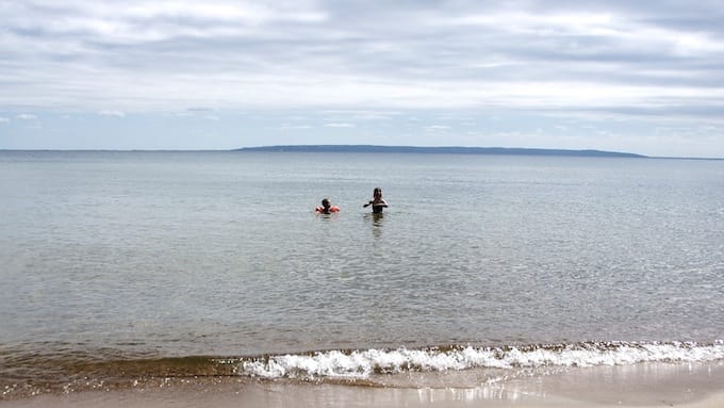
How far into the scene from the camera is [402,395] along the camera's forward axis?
10.6 m

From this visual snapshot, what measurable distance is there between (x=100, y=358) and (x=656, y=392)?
32.8 feet

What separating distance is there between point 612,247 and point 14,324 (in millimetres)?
22862

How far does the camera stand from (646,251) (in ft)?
87.4

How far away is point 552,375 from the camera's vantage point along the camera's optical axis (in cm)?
1177

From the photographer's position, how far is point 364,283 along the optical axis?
1906cm

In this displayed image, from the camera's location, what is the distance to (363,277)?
20000 mm

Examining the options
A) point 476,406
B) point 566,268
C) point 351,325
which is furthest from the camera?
point 566,268

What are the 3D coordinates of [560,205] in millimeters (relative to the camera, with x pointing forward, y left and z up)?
(53125, -16256, -87)

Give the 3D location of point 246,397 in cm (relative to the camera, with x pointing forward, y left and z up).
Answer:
(1040, 185, -311)

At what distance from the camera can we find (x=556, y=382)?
11344mm

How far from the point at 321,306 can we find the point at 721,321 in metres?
9.74

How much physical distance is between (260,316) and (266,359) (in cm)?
325

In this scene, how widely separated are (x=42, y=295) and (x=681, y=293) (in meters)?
17.6

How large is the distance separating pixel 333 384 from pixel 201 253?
48.0 ft

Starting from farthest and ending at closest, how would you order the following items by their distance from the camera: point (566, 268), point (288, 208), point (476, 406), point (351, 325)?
point (288, 208) → point (566, 268) → point (351, 325) → point (476, 406)

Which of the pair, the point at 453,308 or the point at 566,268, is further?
the point at 566,268

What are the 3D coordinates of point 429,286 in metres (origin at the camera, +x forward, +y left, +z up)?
(19.02, -1.98, -2.40)

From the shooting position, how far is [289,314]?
51.1 ft

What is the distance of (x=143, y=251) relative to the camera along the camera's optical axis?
24578mm

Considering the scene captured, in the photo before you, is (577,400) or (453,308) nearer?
(577,400)

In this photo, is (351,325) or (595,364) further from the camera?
(351,325)

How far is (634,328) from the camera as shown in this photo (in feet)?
49.4
